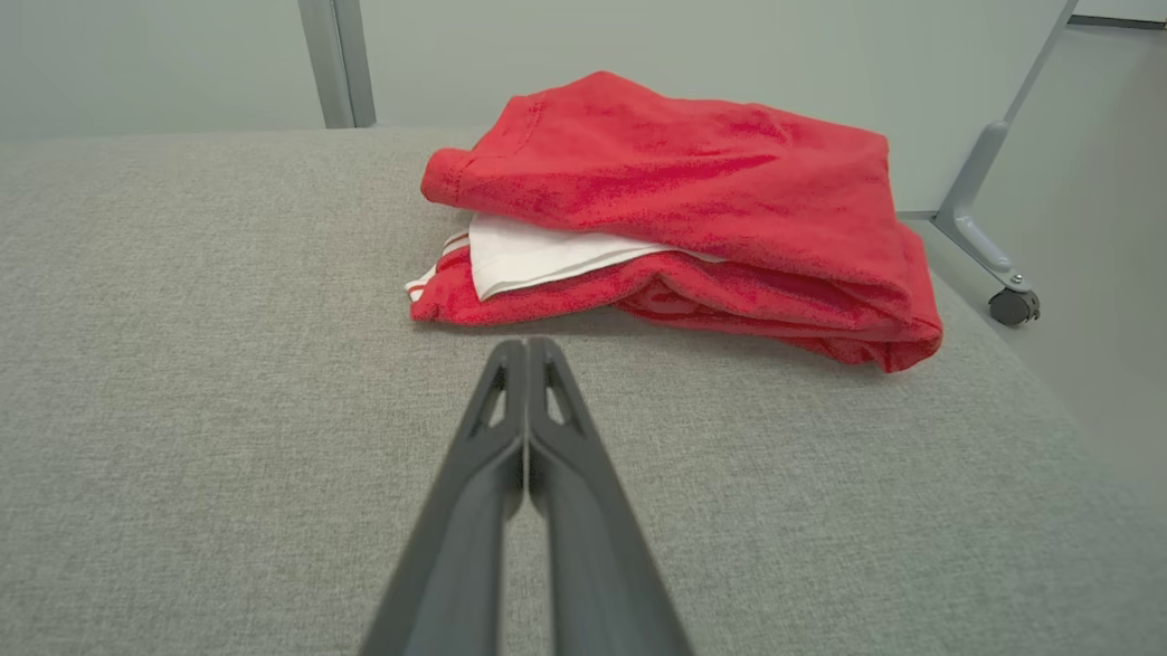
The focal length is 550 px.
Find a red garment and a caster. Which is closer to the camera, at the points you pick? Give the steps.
Red garment: pixel (747, 184), depth ≈ 21.9 cm
Caster: pixel (1011, 304), depth ≈ 80.5 cm
Depths: 21.9 < 80.5
Closer: red garment
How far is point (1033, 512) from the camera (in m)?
0.190
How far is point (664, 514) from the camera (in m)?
0.184
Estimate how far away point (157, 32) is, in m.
0.630
